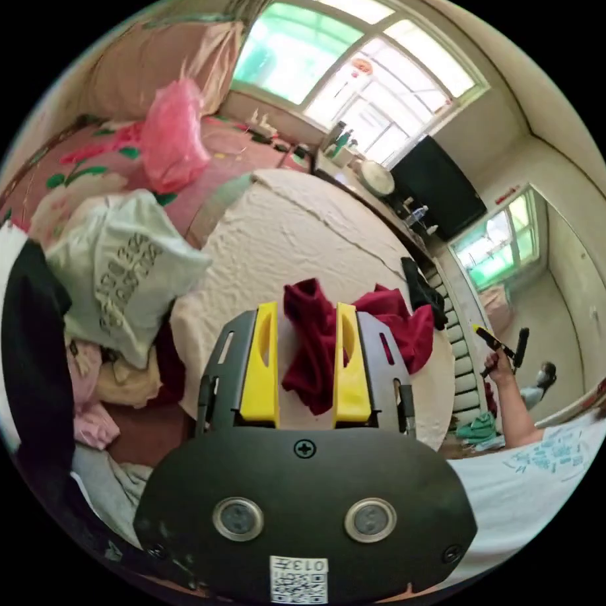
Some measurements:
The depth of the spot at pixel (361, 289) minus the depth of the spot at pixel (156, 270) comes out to 34.6 centimeters.
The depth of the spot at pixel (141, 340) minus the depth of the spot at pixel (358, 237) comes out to -49.2 centimeters.
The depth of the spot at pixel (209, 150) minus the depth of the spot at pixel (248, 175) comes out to 11.1 centimeters.
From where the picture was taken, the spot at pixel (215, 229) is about 36.7 centimeters away.
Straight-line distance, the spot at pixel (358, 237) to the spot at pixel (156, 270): 70.7 centimeters.
